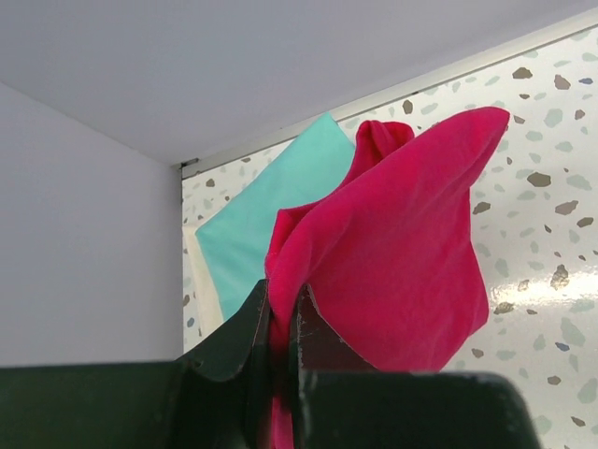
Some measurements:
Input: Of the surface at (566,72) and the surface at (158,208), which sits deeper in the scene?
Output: the surface at (158,208)
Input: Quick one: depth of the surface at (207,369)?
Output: 65 millimeters
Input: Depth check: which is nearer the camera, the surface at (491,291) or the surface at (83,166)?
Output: the surface at (491,291)
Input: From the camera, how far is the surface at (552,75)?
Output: 392 millimeters
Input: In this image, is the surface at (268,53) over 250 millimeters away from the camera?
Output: yes
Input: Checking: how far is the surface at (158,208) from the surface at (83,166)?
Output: 133 millimeters
